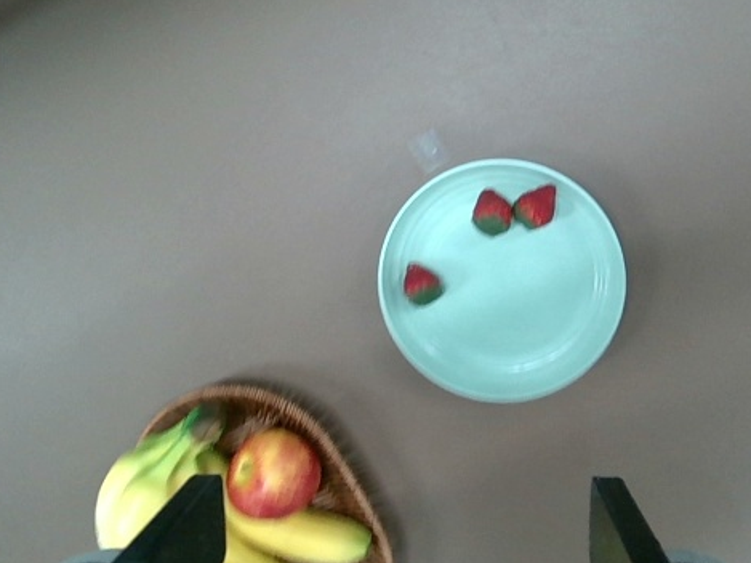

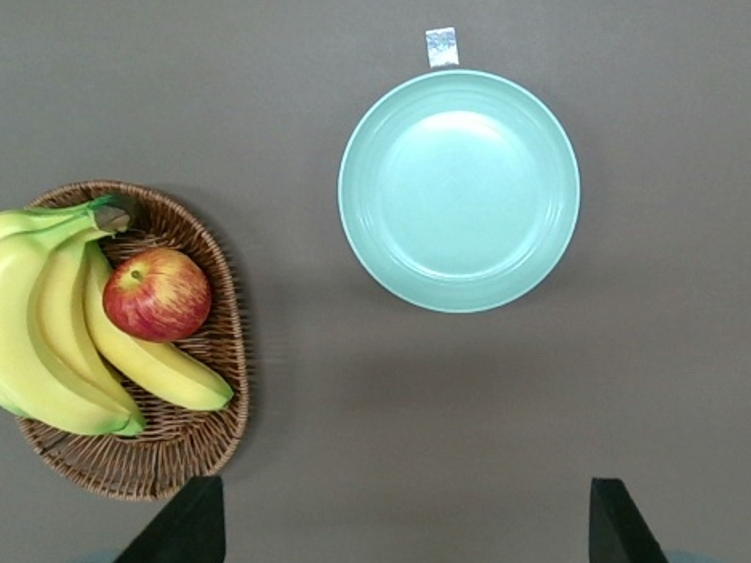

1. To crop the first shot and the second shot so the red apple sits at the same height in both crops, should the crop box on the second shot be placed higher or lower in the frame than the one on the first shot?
higher
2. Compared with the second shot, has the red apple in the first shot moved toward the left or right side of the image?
right
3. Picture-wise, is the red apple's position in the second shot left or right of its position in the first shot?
left
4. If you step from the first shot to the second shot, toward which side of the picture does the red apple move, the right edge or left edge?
left edge
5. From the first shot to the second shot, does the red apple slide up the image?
yes
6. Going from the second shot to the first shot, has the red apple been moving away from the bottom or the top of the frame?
the top
